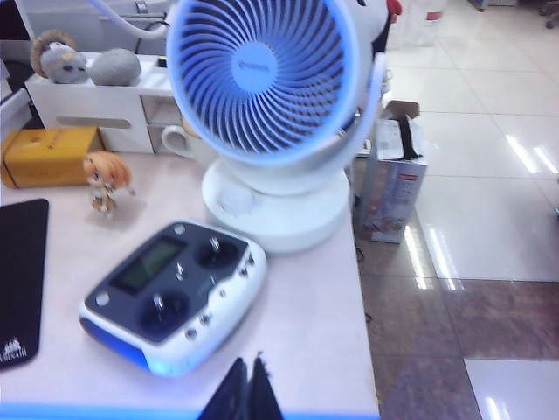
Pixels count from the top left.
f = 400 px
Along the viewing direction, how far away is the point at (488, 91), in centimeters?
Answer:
260.1 cm
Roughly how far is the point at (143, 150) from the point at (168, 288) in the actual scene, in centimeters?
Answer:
34.3 cm
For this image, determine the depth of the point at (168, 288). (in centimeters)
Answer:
41.4 cm
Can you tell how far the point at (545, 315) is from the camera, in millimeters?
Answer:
1365 mm
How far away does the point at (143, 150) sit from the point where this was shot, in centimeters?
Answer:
68.0 cm
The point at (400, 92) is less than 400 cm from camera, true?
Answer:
Yes
